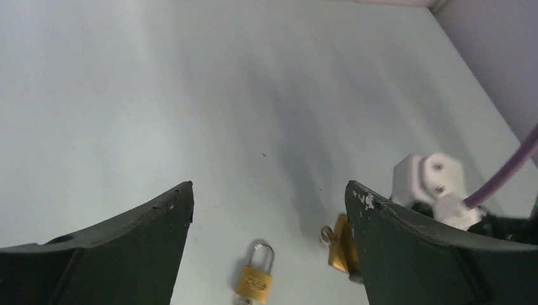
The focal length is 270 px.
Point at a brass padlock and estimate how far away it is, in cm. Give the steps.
Location: (252, 288)
Edge pixels: (243, 269), (271, 278)
Size in pixels = √((271 − 243)² + (278 − 269)²) = 29 px
Actual size ≈ 3.6 cm
Depth = focal length × actual size / size in pixels = 270 × 3.6 / 29 = 33.5 cm
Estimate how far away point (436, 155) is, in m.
0.201
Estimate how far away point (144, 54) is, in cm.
40.0
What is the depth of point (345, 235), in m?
0.325
